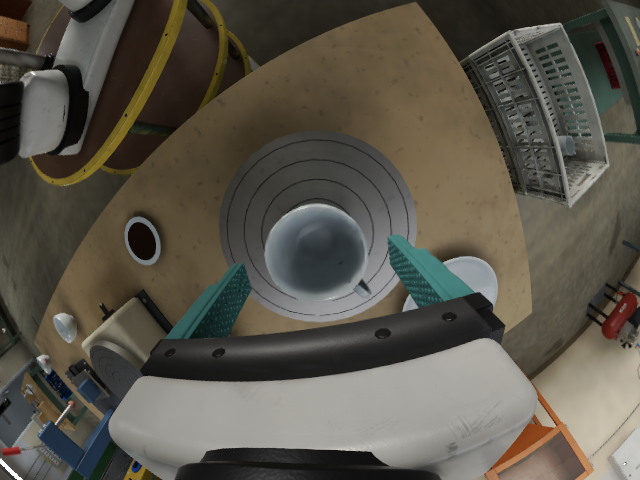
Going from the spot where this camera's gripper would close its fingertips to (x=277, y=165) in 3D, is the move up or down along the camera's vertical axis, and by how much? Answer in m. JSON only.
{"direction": "up", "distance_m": 0.094}

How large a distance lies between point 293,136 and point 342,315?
0.693 feet

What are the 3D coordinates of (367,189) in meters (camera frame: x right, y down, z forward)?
(0.049, -0.052, 0.245)

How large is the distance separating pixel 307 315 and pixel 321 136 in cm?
20.4

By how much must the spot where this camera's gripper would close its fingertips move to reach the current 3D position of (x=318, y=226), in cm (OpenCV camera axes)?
(0.1, -3.2, 6.5)

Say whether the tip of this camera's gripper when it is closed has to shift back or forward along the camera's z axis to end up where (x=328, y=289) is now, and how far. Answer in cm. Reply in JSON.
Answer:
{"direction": "forward", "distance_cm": 4.1}

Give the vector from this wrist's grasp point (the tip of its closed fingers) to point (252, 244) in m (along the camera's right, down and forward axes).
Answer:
(-0.072, -0.013, 0.078)

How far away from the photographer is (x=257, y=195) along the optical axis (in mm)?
247

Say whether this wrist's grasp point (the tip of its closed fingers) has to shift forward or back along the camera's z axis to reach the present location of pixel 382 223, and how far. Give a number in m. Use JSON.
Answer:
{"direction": "forward", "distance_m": 0.071}

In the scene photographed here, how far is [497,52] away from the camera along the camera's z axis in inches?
17.97

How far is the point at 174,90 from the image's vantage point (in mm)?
455

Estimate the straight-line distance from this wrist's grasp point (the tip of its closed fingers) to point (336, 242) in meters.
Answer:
0.073

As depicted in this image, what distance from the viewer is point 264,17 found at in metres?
0.908

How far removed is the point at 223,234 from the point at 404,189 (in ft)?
0.664

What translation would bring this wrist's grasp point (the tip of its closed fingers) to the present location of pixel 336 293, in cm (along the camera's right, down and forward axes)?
(1.7, 2.9, 3.1)

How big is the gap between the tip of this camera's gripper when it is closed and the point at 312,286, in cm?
5.4

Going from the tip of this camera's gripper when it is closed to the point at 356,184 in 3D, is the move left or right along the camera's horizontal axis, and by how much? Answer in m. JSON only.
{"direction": "right", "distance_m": 0.040}

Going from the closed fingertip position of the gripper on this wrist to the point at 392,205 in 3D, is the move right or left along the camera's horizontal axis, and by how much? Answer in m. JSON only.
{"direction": "right", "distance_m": 0.079}

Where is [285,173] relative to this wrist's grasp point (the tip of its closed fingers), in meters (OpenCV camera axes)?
(-0.032, -0.086, 0.056)

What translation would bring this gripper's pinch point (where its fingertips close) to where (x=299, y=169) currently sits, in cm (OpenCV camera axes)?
(-1.8, -8.9, 5.5)
